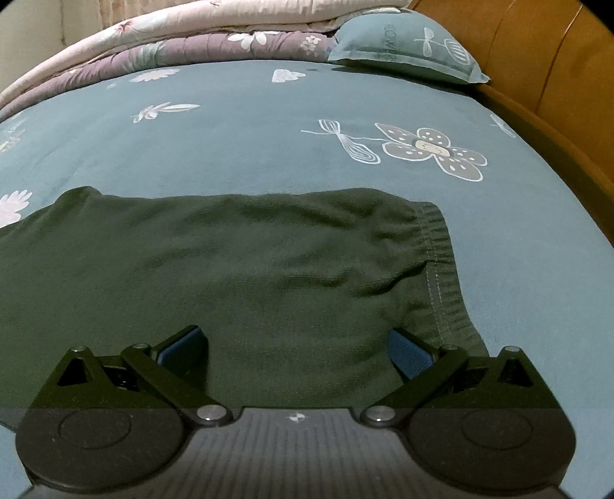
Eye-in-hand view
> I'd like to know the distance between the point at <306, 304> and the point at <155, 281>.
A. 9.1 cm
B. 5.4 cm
A. 9.1 cm
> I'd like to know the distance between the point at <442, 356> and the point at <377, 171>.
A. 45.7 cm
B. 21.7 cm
B. 21.7 cm
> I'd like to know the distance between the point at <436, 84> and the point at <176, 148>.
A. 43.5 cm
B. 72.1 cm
B. 72.1 cm
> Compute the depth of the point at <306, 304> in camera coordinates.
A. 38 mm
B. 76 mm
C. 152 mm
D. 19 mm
C. 152 mm
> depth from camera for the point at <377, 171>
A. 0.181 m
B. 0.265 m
B. 0.265 m
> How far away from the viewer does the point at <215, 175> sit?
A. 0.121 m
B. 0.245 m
B. 0.245 m
